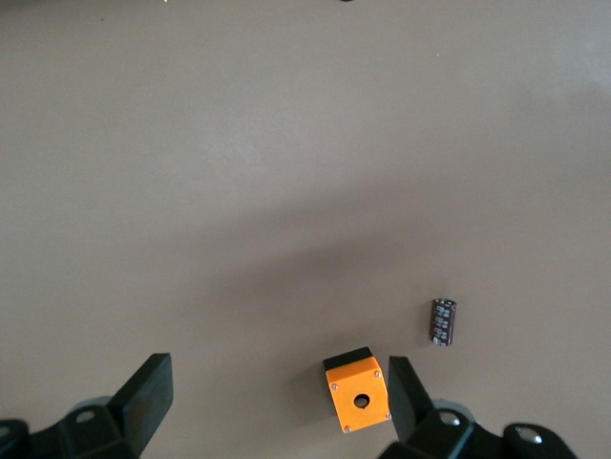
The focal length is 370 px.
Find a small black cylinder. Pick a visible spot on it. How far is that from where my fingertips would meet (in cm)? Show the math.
Where the fingertips would meet: at (283, 365), depth ≈ 16.4 cm
Small black cylinder: at (443, 320), depth ≈ 52.1 cm
Forward = object depth - fingertip depth = 52.1 - 16.4 = 35.7 cm
Right of the fingertips ≈ 20.3 cm
Down from the fingertips ≈ 6.7 cm
Straight-line distance = √(forward² + right² + down²) = √(35.7² + 20.3² + 6.7²) = 41.6 cm
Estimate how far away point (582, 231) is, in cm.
54.5
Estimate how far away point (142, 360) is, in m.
0.518
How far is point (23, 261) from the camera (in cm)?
48.1
